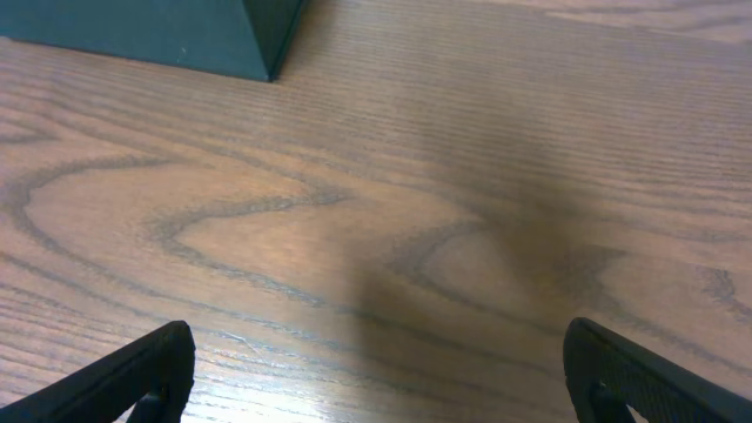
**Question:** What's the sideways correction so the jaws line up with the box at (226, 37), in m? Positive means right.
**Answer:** -0.088

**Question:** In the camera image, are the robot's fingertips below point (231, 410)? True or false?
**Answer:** false

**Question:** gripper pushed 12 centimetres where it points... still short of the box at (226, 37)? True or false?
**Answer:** true

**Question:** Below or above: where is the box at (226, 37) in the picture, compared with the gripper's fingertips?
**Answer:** above

